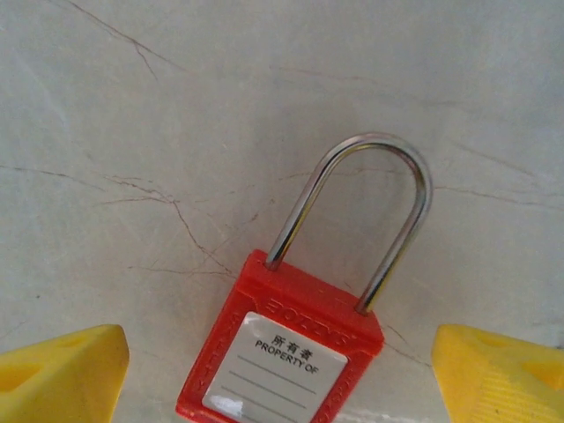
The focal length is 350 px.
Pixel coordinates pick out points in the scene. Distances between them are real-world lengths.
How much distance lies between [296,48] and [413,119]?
0.036 m

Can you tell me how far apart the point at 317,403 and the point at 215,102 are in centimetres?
8.3

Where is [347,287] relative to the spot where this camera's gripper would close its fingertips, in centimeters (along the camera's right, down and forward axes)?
(2.0, -1.3, 0.9)

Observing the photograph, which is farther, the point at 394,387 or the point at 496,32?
the point at 394,387

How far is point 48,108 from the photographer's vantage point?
9.7 centimetres

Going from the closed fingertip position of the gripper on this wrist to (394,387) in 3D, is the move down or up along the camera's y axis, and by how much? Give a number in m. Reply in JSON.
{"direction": "down", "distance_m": 0.019}

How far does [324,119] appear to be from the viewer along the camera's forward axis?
0.093 metres

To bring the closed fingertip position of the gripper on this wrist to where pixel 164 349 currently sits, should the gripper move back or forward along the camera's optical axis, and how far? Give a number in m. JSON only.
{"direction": "forward", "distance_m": 0.017}

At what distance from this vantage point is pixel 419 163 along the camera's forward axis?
93 mm

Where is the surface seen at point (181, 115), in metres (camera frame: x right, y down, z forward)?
(-0.026, -0.027, 0.095)

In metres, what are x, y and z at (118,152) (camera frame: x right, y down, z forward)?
(-0.045, -0.017, 0.098)

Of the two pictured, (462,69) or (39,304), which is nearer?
(462,69)

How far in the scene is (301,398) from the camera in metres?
0.087

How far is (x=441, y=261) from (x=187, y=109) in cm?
8.3

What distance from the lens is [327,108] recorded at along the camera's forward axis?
3.63 inches

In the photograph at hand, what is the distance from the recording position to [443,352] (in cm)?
8.9

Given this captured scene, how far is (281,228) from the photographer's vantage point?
100 mm

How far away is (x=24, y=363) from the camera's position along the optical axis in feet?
0.232

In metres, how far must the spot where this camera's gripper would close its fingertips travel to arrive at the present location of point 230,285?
0.023

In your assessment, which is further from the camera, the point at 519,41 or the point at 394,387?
the point at 394,387

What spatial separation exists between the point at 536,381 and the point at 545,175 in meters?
0.056

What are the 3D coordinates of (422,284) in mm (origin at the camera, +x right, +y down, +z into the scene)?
(42, 21, 100)

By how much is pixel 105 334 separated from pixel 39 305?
0.142 feet

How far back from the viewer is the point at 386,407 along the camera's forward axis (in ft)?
0.357

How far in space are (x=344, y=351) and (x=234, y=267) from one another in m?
0.039
